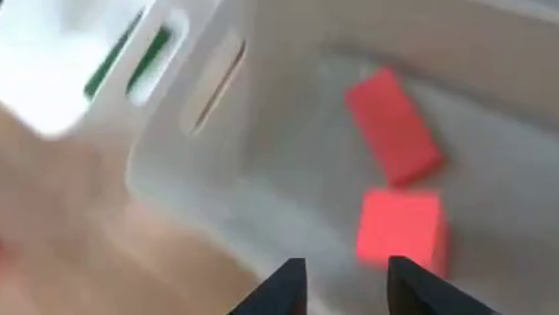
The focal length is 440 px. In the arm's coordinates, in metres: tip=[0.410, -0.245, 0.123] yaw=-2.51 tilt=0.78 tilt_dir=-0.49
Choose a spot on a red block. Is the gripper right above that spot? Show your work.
Red block: at (407, 156)
Where the gripper would land: (427, 311)
Gap right in the image ≈ -0.001 m
Gap up in the image ≈ 0.076 m
Image right, in the arm's axes = (cos(yaw), sin(yaw)) = (cos(-2.51), sin(-2.51)) = (-0.807, -0.590)
Image up, in the arm's axes = (-sin(yaw), cos(yaw)) = (0.590, -0.807)
Move = gap right × image right + gap up × image up = -0.001 × (-0.807, -0.590) + 0.076 × (0.590, -0.807) = (0.046, -0.061) m
Target = tip + move = (0.410, -0.245) + (0.046, -0.061) = (0.456, -0.306) m
Length of the move = √(0.046² + (-0.061)²) = 0.076 m
Lined up (within 0.02 m)? 0.076 ≥ 0.02, so no
